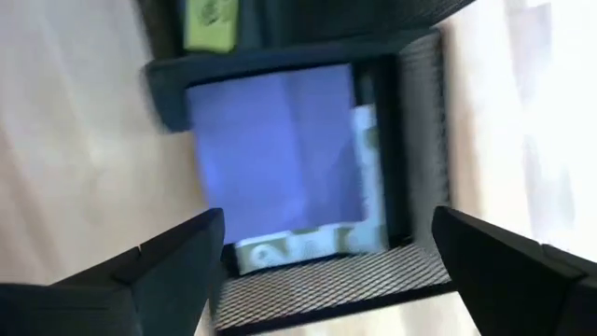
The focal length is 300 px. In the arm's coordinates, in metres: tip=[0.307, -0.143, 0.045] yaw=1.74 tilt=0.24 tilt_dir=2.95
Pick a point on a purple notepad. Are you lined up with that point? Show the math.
Purple notepad: at (275, 148)
Where the gripper would land: (317, 193)
Offset right in the image: about -0.020 m
Offset up in the image: about 0.024 m
Image right, in the arm's axes = (cos(yaw), sin(yaw)) = (cos(1.74), sin(1.74)) = (-0.168, 0.986)
Image up, in the arm's axes = (-sin(yaw), cos(yaw)) = (-0.986, -0.168)
Move = offset right * image right + offset up * image up = -0.020 * (-0.168, 0.986) + 0.024 * (-0.986, -0.168) = (-0.020, -0.024) m
New position = tip + move = (0.307, -0.143) + (-0.020, -0.024) = (0.287, -0.167) m
Length of the move = sqrt((-0.020)^2 + (-0.024)^2) = 0.031 m
Lined up (within 0.02 m)? 0.031 >= 0.02, so no
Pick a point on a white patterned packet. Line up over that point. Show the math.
White patterned packet: at (308, 244)
Where the gripper would land: (317, 193)
Offset right in the image: about -0.003 m
Offset up in the image: about -0.032 m
Image right, in the arm's axes = (cos(yaw), sin(yaw)) = (cos(1.74), sin(1.74)) = (-0.168, 0.986)
Image up, in the arm's axes = (-sin(yaw), cos(yaw)) = (-0.986, -0.168)
Move = offset right * image right + offset up * image up = -0.003 * (-0.168, 0.986) + (-0.032) * (-0.986, -0.168) = (0.032, 0.002) m
New position = tip + move = (0.307, -0.143) + (0.032, 0.002) = (0.339, -0.141) m
Length of the move = sqrt(0.032^2 + 0.002^2) = 0.032 m
Lined up before the move (within 0.02 m)? 0.032 >= 0.02, so no
